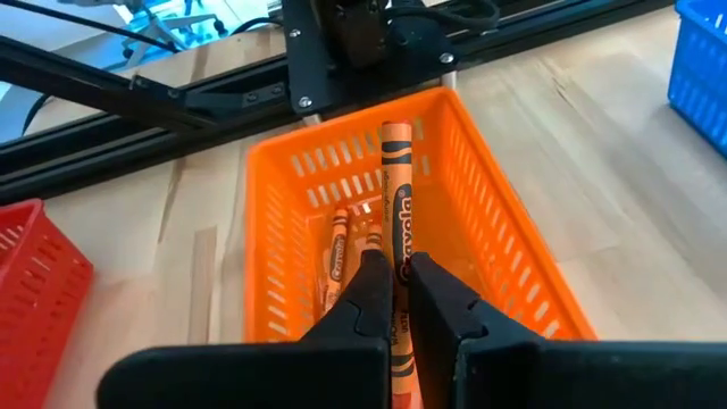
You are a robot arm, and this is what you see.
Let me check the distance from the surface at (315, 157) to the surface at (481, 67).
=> 16.4 cm
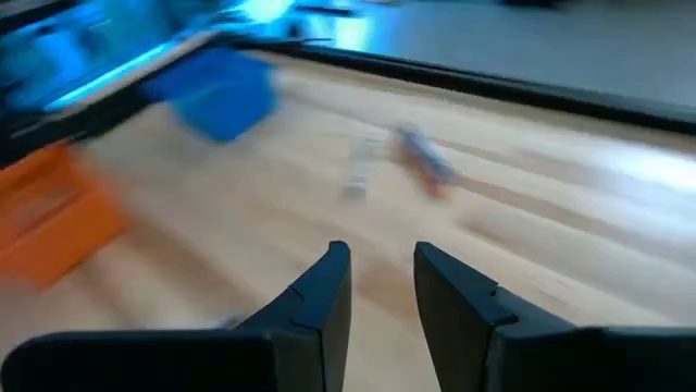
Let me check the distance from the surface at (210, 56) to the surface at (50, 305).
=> 37.2 cm
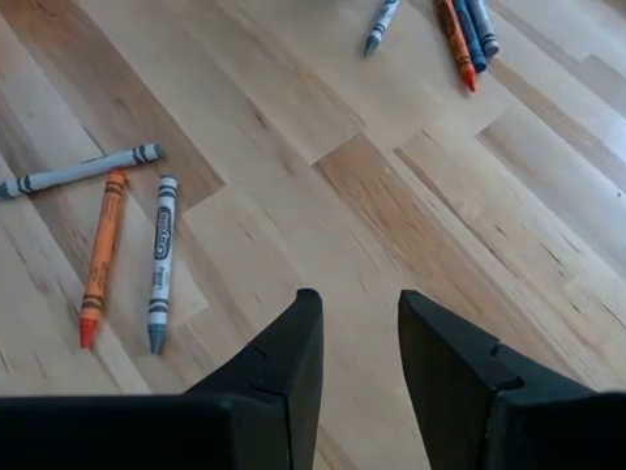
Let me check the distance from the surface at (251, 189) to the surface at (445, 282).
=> 11.6 cm
